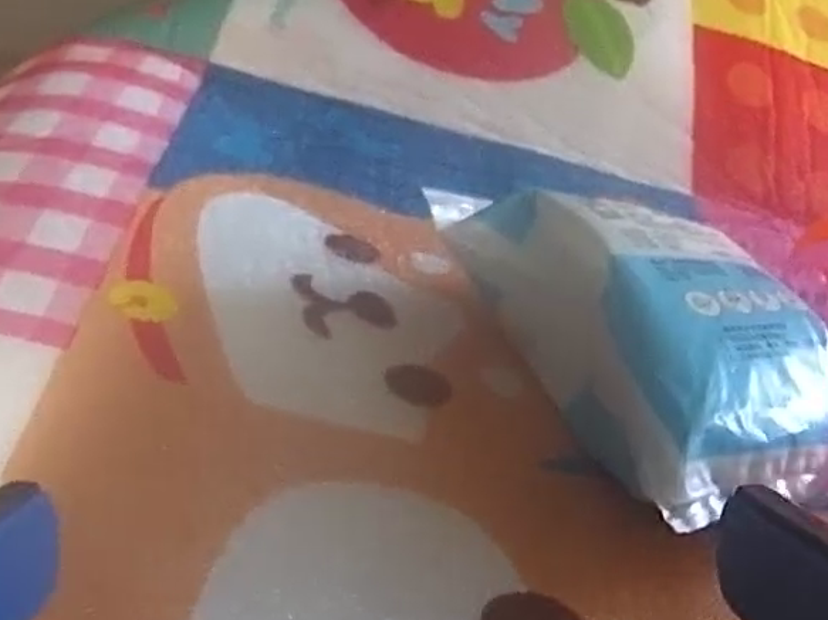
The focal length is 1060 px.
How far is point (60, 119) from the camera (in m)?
0.332
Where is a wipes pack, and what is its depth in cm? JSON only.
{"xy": [679, 365], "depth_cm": 22.3}
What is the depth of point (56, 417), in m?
0.211
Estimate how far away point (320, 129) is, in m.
0.384
